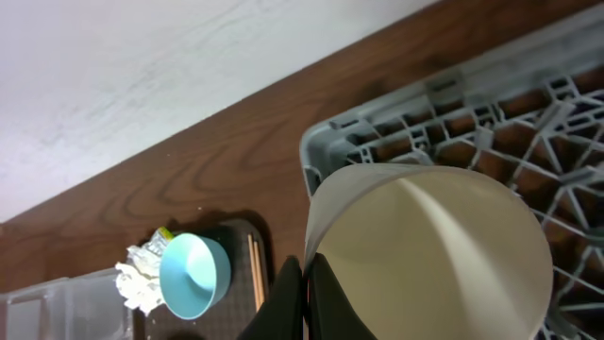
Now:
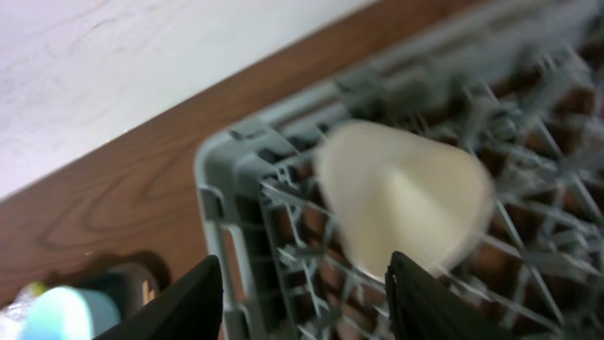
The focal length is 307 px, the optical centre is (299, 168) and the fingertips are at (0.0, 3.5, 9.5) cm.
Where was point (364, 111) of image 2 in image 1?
[445, 103]
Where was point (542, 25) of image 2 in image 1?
out of view
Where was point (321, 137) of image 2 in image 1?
[401, 124]
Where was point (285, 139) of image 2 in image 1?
[372, 126]
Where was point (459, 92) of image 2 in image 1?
[539, 84]
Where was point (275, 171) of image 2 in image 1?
[358, 151]
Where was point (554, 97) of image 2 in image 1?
out of view
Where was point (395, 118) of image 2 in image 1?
[474, 108]
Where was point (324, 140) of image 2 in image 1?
[404, 126]
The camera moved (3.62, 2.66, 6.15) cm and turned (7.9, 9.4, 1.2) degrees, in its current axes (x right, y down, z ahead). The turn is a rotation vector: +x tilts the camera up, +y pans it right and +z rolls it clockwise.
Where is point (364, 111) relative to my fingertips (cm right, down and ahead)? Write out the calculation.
In image 1: (445, 103)
Lens distortion: small
With the camera's turn undone = (445, 103) rotated by (-7.9, -9.4, -1.2) degrees = (384, 147)
Parallax in y = 147 - 111 = 36 px
Pixels from centre = 147 - 168 = -21 px
Depth = (focal length * move down - pixels from centre * move ahead) / parallax = (307 * 2.66 - (-21) * 6.15) / 36 = (816.62 - (-129.15)) / 36 = 945.77 / 36 = 26.3 cm
Right of the camera = (x - centre x) * depth / focal length = (364 - 299) * 26.3 / 307 = 5.6 cm
Down from the camera = (y - centre y) * depth / focal length = (111 - 168) * 26.3 / 307 = -4.9 cm
Offset = (right, down, depth) - fingertips = (5.6, -4.9, 26.3) - (0.0, 3.5, 9.5) = (5.6, -8.4, 16.8) cm
Between the fingers? no
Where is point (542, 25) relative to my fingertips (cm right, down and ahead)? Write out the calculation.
In image 1: out of view, so can't triangulate
Depth by eye ≈ 21.8 cm
Right of the camera ≈ 17.5 cm
Down from the camera ≈ -10.3 cm
Offset = (right, down, depth) - fingertips = (17.5, -10.3, 21.8) - (0.0, 3.5, 9.5) = (17.5, -13.8, 12.3) cm
Between the fingers? no
